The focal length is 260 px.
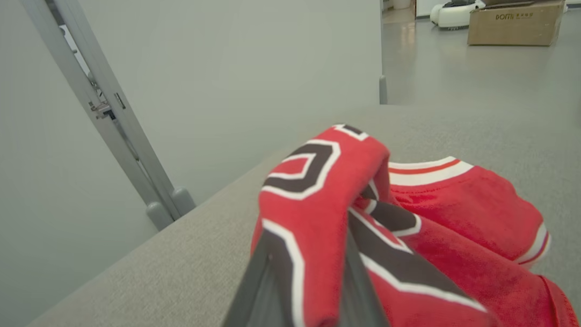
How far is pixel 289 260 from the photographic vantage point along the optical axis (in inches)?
2.48

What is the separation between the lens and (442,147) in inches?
14.91

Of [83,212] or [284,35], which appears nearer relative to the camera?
[83,212]

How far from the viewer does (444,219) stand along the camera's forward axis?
5.42 inches

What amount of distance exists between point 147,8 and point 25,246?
53.4cm

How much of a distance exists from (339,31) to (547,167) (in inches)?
31.52

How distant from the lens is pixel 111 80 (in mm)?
532

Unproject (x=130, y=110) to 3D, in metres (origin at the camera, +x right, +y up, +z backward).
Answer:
(-0.345, 0.115, -0.569)

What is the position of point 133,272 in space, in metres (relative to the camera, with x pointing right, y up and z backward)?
(-0.181, -0.126, -0.303)

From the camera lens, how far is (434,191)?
5.73 inches

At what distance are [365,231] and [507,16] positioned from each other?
2652 mm

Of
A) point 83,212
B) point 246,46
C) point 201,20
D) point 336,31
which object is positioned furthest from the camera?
point 336,31

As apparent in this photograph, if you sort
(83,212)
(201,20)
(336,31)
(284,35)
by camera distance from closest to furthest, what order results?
(83,212), (201,20), (284,35), (336,31)

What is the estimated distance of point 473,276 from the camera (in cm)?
11.4

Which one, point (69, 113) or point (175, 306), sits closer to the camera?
point (175, 306)

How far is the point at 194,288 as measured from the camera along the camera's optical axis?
25.6 centimetres

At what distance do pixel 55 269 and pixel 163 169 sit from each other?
0.300 meters

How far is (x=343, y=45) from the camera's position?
96.8cm

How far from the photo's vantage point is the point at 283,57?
2.635 ft

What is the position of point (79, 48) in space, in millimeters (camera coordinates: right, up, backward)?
(-394, 216, -484)

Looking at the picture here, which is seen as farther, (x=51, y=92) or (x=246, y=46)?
(x=246, y=46)

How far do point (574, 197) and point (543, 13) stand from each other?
226.9 centimetres

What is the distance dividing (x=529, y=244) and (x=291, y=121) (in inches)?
30.81
